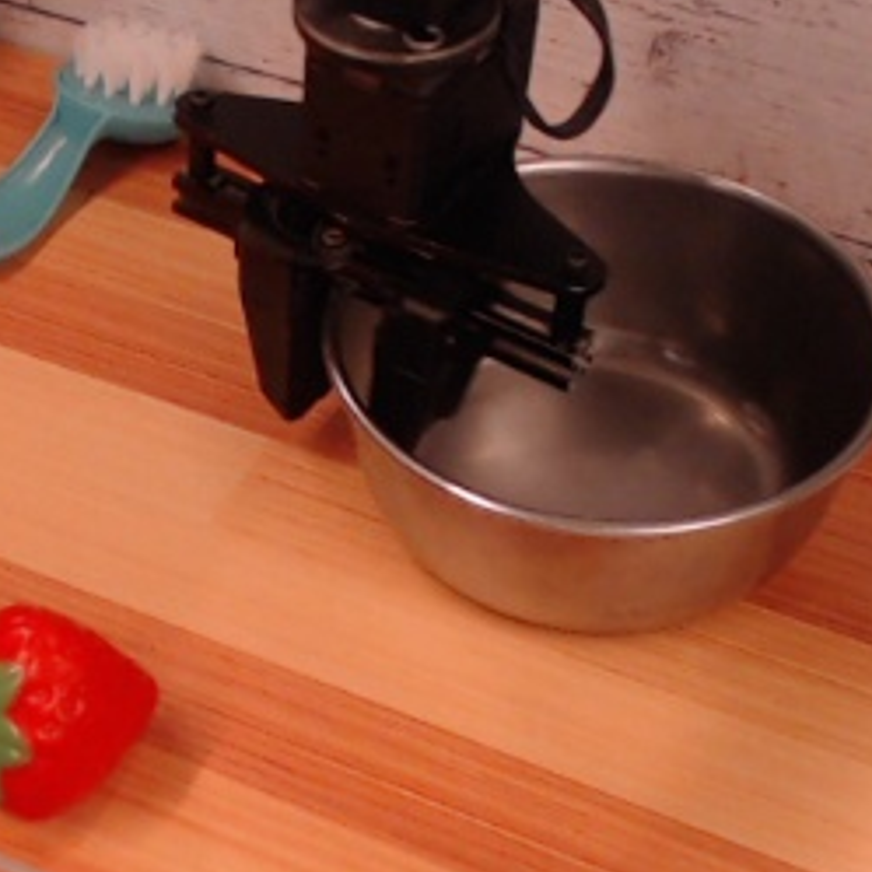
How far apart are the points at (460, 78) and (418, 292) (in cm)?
4.6
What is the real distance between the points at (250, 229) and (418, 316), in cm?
4.3
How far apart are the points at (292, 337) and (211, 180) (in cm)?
3.9
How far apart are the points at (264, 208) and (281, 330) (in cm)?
2.7
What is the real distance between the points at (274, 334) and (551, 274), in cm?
7.2
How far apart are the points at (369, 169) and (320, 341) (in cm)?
6.7
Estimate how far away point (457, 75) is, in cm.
41.3
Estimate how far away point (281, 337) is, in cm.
46.5
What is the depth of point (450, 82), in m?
0.411
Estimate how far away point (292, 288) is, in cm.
45.7
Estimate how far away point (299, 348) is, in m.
0.474
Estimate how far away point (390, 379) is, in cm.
45.2
